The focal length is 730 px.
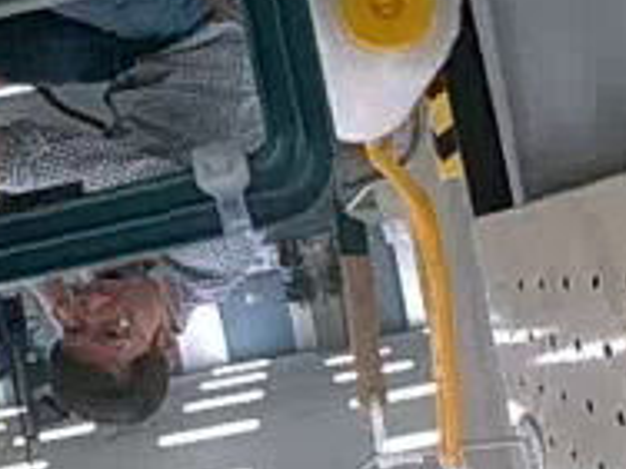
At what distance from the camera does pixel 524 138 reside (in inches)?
17.05

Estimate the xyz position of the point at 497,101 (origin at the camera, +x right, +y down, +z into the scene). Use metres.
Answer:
(0.114, -0.082, 0.462)

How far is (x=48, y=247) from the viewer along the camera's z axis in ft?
0.405

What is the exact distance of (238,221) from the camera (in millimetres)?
120

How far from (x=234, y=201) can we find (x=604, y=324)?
0.750 ft

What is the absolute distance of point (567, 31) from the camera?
36.0 centimetres

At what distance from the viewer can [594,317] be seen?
0.307m

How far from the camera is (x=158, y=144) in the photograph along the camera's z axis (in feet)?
3.730

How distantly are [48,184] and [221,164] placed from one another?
91.1 centimetres

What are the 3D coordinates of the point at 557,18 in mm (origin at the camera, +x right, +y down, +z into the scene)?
(119, -105, 365)

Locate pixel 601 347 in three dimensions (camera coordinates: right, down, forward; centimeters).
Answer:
(12.2, 4.9, 30.7)

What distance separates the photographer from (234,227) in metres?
0.121

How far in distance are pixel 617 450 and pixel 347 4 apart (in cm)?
22.5

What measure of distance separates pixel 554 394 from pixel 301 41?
0.977ft

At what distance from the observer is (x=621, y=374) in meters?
0.293

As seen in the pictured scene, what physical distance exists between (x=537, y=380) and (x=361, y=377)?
0.096 meters

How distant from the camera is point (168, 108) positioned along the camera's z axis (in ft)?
4.024

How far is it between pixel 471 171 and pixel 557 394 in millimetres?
156
